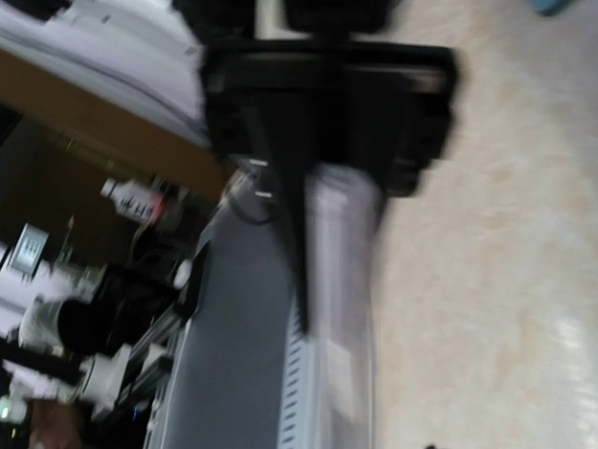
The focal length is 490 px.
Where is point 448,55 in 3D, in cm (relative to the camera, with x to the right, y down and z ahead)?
(5.5, -6.3, 17.1)

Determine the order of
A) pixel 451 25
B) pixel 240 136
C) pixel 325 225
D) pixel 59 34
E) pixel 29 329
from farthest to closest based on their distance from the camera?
pixel 29 329, pixel 59 34, pixel 451 25, pixel 240 136, pixel 325 225

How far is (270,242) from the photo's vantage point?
2.147ft

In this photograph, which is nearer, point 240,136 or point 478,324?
point 240,136

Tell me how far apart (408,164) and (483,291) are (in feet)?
0.436

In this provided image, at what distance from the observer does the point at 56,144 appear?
5.365 meters

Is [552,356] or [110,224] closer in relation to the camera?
[552,356]

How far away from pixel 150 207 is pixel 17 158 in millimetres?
4946

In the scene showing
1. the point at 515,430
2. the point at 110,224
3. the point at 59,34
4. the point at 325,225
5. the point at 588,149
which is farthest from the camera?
the point at 110,224

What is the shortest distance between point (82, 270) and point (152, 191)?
9.202 ft

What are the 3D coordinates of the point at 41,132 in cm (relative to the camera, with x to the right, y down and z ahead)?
(-307.3, -109.7, 536.0)

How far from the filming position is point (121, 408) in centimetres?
95.4

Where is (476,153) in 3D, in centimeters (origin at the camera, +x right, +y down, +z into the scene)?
(13.5, -5.3, 35.6)

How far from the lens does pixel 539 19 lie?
0.346 m

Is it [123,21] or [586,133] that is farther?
[123,21]

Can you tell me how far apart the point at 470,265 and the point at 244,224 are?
1.715 ft

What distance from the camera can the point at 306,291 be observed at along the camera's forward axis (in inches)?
5.69

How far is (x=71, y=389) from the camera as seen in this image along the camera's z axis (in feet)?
3.284

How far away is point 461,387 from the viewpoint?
0.276m

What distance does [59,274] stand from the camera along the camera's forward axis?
3.501 m

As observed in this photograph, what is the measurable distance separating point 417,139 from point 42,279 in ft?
12.903

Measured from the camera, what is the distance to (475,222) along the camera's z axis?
1.075 feet

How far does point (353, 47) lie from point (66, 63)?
0.718 m
